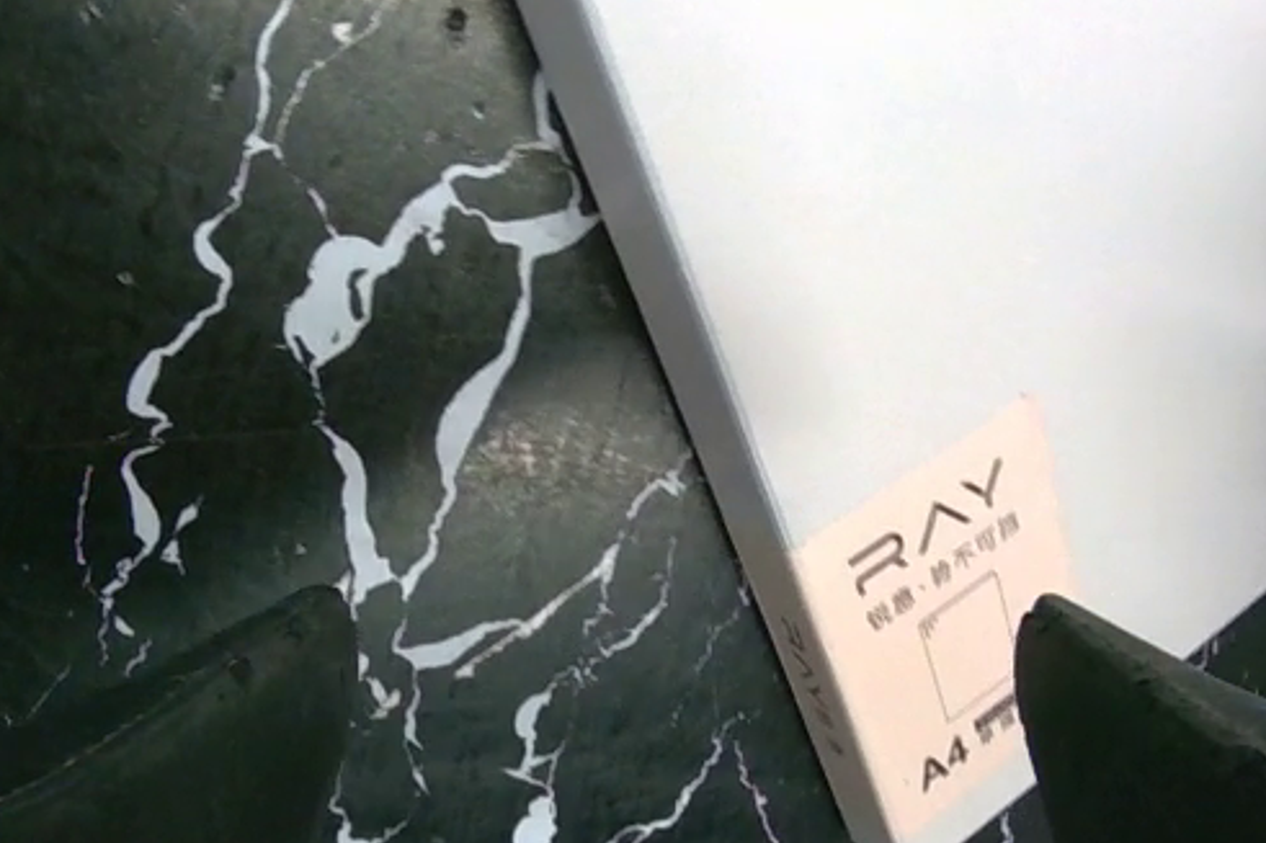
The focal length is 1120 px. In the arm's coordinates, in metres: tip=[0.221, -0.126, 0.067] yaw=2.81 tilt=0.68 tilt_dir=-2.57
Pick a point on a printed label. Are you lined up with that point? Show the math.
Printed label: pixel (921, 576)
Going straight down, the gripper lands at: (547, 488)
Gap right in the image: about 0.068 m
Gap up in the image: about -0.022 m
Image right, in the arm's axes = (cos(yaw), sin(yaw)) = (cos(2.81), sin(2.81)) = (-0.946, 0.326)
Image up, in the arm's axes = (-sin(yaw), cos(yaw)) = (-0.326, -0.946)
Move = gap right * image right + gap up * image up = 0.068 * (-0.946, 0.326) + (-0.022) * (-0.326, -0.946) = (-0.057, 0.043) m
Target = tip + move = (0.221, -0.126) + (-0.057, 0.043) = (0.164, -0.083) m
Length of the move = sqrt((-0.057)^2 + 0.043^2) = 0.071 m
Lined up (within 0.02 m)? 0.071 >= 0.02, so no
